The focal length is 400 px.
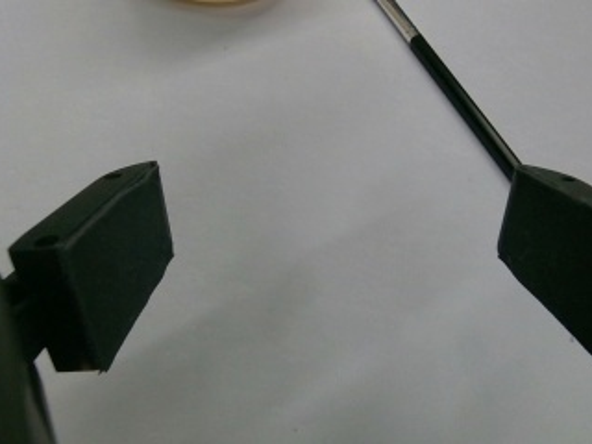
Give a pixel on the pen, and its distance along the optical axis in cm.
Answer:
(452,87), 19.4 cm

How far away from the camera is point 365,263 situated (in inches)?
5.96

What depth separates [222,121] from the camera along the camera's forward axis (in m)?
0.178

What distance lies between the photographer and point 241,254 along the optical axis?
0.150m

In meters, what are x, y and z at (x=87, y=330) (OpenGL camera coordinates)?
(-0.036, -0.019, -0.070)

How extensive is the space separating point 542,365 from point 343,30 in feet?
0.591

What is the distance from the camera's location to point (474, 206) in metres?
0.166

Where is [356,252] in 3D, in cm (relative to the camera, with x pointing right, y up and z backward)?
(2.3, -1.2, -15.3)

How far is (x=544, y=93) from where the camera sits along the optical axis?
0.199 m

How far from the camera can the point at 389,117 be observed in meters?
0.185

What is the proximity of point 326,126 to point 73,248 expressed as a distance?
13.3 centimetres

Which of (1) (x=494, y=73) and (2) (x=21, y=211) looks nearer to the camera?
(2) (x=21, y=211)

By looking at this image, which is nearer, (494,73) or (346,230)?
(346,230)

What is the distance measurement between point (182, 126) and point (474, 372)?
0.492ft

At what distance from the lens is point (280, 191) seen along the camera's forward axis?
0.163 meters

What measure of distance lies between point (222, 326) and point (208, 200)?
0.050 m

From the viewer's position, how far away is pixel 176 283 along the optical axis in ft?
0.472

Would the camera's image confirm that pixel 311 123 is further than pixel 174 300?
Yes
